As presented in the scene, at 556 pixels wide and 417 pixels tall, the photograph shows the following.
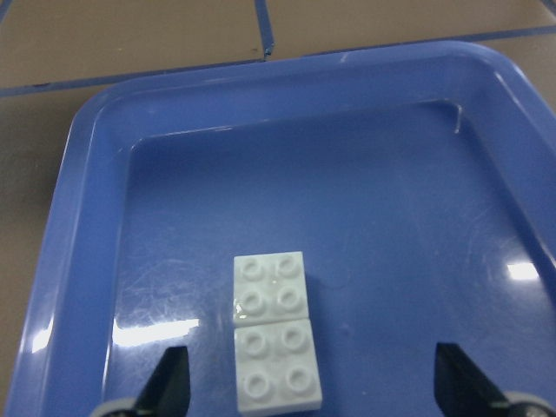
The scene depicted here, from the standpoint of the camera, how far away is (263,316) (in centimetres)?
17.3

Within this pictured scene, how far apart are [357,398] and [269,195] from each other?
116 mm

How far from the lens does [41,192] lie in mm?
246

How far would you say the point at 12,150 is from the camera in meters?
0.27

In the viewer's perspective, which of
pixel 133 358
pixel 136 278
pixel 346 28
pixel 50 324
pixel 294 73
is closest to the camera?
pixel 50 324

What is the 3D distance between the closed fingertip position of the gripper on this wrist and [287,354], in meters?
0.009

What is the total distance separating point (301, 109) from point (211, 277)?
12.7 centimetres

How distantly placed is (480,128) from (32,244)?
273 mm

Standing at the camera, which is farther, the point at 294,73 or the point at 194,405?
the point at 294,73

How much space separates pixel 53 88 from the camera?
30.5 centimetres

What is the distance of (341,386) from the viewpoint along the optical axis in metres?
0.17

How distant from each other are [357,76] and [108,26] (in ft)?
0.77

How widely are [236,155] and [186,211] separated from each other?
0.163 ft

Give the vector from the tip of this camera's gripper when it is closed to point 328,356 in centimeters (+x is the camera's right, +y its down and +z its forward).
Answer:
(1.0, 0.9, 2.1)

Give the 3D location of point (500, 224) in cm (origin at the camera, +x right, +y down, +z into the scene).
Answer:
(11.8, 0.9, 21.5)

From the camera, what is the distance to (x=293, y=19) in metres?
0.35

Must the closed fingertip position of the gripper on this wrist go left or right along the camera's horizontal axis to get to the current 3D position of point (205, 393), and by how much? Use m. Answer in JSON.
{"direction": "left", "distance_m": 0.044}

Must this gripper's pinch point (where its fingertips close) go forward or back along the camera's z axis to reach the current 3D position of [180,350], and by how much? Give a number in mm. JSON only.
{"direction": "back", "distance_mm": 20}

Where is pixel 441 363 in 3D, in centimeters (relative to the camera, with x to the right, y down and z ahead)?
(5.6, 5.3, 13.9)

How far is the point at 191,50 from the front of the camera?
32.5 cm

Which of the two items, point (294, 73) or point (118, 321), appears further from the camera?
point (294, 73)

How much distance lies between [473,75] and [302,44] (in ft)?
0.44

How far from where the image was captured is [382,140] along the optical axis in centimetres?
25.5

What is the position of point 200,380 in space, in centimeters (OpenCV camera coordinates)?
(-3.5, 7.6, 17.7)

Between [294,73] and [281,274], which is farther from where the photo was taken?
[294,73]

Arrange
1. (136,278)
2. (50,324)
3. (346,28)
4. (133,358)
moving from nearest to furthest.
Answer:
(50,324) → (133,358) → (136,278) → (346,28)

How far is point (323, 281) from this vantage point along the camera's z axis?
0.661 feet
